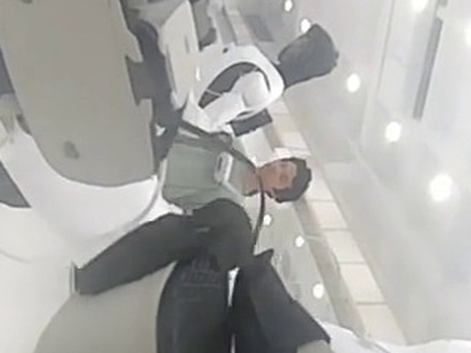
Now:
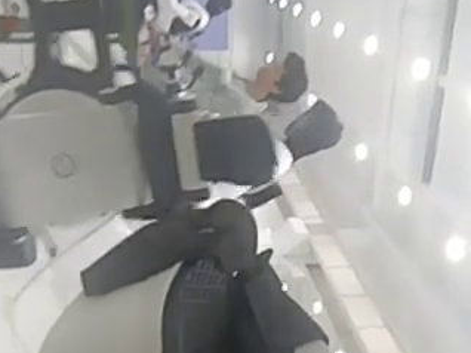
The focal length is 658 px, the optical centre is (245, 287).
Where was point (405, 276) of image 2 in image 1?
[388, 213]
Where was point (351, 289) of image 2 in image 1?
[334, 224]
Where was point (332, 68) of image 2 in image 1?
out of view
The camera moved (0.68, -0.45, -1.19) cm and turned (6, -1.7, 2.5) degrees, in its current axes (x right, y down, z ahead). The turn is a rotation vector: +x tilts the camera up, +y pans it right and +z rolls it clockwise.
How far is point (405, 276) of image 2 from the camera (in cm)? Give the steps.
In image 1: (388, 213)
Lens distortion: small
Corrected for the turn = (388, 213) rotated by (-6, 1.7, -2.5) degrees = (406, 275)
Parallax in x = 406 - 405 = 1 px, too small to triangulate
Depth: about 740.3 cm
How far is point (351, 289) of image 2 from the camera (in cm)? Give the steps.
In image 1: (334, 224)
Lens distortion: small
Corrected for the turn = (334, 224) rotated by (-6, 1.7, -2.5) degrees = (352, 289)
Parallax in x = 352 - 351 = 1 px, too small to triangulate
Depth: about 754.5 cm
